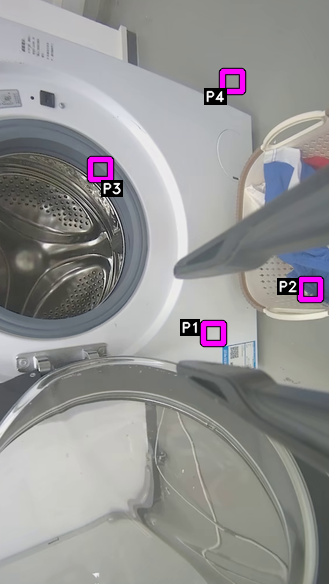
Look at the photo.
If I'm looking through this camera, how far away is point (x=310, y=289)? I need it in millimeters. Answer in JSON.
{"answer_mm": 524}
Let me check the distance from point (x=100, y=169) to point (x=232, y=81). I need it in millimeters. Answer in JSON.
{"answer_mm": 514}
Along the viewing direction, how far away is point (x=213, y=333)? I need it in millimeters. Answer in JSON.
{"answer_mm": 598}
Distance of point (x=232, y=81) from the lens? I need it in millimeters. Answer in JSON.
{"answer_mm": 753}
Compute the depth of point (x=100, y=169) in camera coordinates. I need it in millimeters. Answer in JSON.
{"answer_mm": 499}
